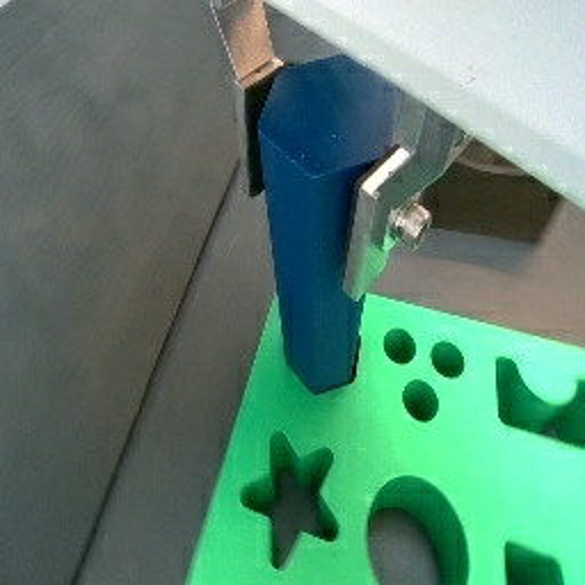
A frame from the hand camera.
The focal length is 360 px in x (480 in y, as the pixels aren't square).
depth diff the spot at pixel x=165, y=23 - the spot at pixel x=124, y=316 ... 98 millimetres
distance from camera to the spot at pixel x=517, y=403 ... 239 millimetres
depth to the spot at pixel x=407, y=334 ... 251 millimetres
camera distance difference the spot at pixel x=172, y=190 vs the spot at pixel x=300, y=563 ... 161 millimetres
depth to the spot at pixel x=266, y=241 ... 368 millimetres
